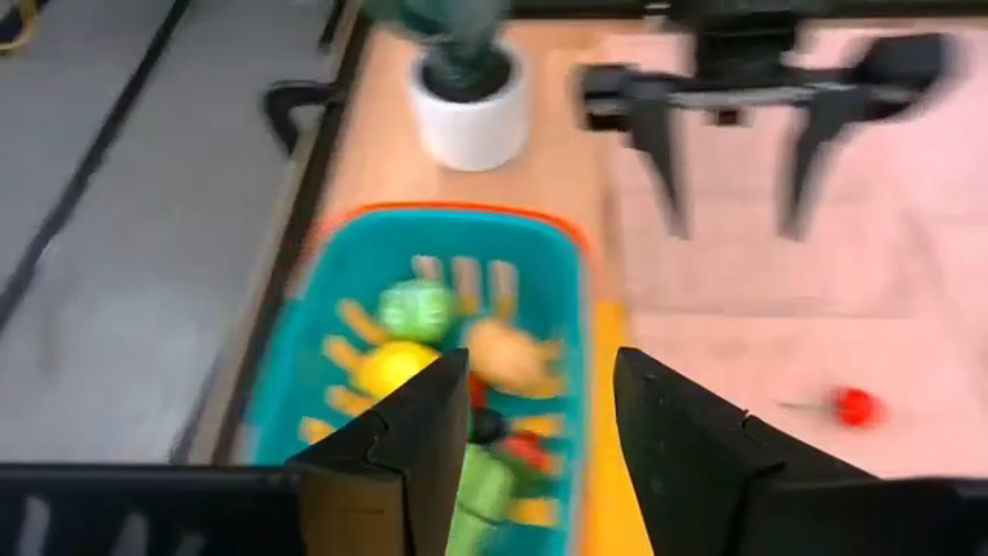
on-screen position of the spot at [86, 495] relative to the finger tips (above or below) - Below.
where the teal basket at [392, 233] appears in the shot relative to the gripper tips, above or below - Above.
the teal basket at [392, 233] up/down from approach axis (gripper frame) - Down 0.024 m.
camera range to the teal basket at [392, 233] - 0.320 m.
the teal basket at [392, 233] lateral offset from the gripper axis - Left 0.078 m.
